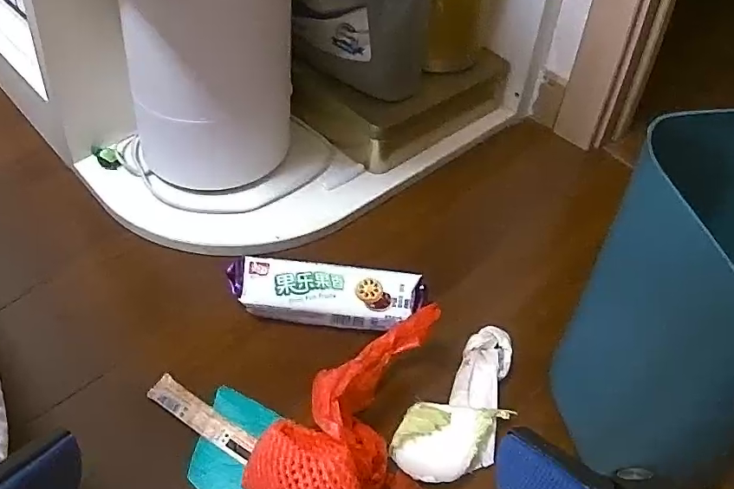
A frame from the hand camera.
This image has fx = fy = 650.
would the biscuit packet at (328, 291) be more than 3 cm across
Yep
Sanity check: how long is the biscuit packet at (328, 291) really? No need to be exact.
18 cm
How far away does the cabbage scrap at (450, 439) sit from the point where this was shot? No need to be exact.
53 cm
